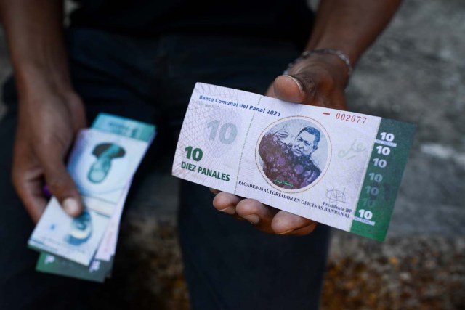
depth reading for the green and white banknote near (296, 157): 42.7 cm
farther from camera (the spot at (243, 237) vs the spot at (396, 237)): the spot at (396, 237)
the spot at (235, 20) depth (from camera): 56.6 cm
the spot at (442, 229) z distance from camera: 60.1 cm
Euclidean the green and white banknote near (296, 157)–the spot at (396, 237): 21.0 cm
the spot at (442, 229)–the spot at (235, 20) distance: 27.8 cm
